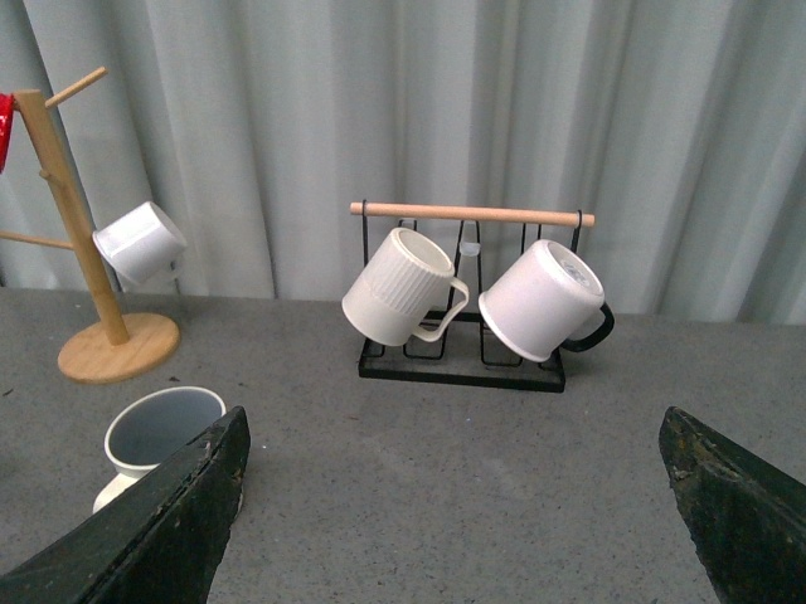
The along-axis distance from the fingertips to the cup at (407, 277) works out to 13.6 in.
